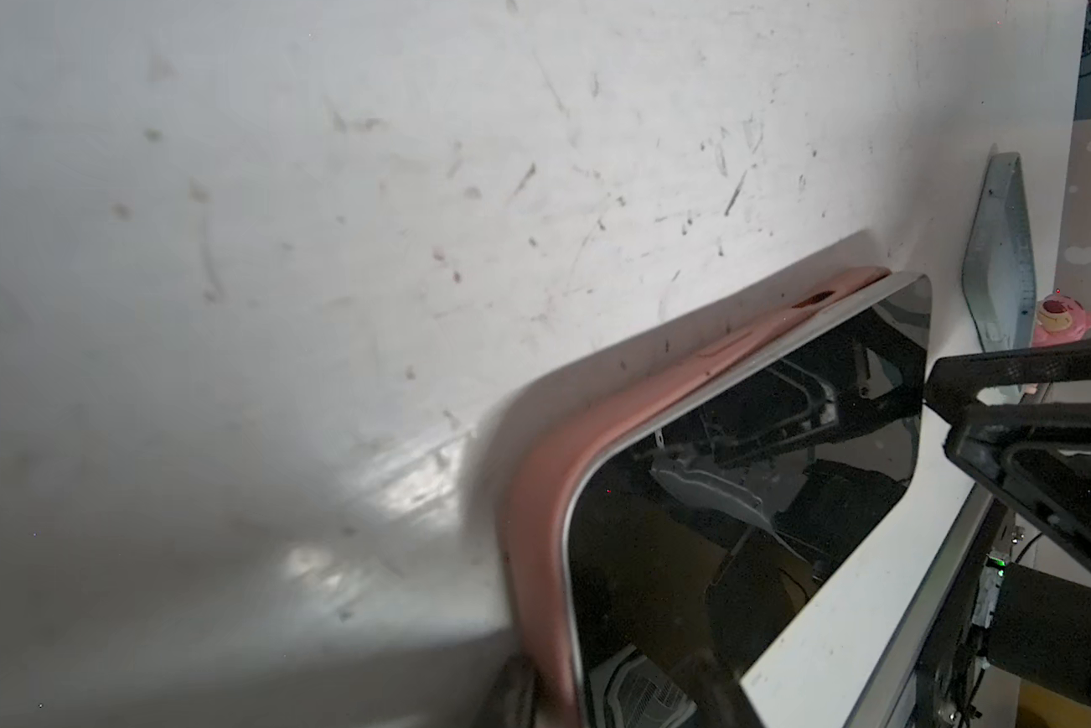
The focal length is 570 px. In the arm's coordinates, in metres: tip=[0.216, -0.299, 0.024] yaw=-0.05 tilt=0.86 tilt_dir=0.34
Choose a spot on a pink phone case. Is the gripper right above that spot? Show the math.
Pink phone case: at (536, 547)
Spot straight below the gripper: (607, 684)
Error right in the picture ≈ -0.011 m
Error up in the picture ≈ 0.025 m
Picture right, in the arm's axes = (cos(yaw), sin(yaw)) = (cos(-0.05), sin(-0.05)) = (0.999, -0.050)
Picture up, in the arm's axes = (-sin(yaw), cos(yaw)) = (0.050, 0.999)
Move = error right × picture right + error up × picture up = -0.011 × (0.999, -0.050) + 0.025 × (0.050, 0.999) = (-0.010, 0.026) m
New position = tip + move = (0.216, -0.299) + (-0.010, 0.026) = (0.206, -0.273) m
Distance to move = √((-0.010)² + 0.026²) = 0.028 m
Lined up (within 0.02 m)? 0.028 ≥ 0.02, so no
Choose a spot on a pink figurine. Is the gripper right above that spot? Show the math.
Pink figurine: at (1064, 318)
Spot straight below the gripper: (607, 684)
Error right in the picture ≈ 0.423 m
Error up in the picture ≈ 0.023 m
Picture right, in the arm's axes = (cos(yaw), sin(yaw)) = (cos(-0.05), sin(-0.05)) = (0.999, -0.050)
Picture up, in the arm's axes = (-sin(yaw), cos(yaw)) = (0.050, 0.999)
Move = error right × picture right + error up × picture up = 0.423 × (0.999, -0.050) + 0.023 × (0.050, 0.999) = (0.424, 0.002) m
New position = tip + move = (0.216, -0.299) + (0.424, 0.002) = (0.640, -0.297) m
Distance to move = √(0.424² + 0.002²) = 0.424 m
Lined up (within 0.02 m)? 0.424 ≥ 0.02, so no
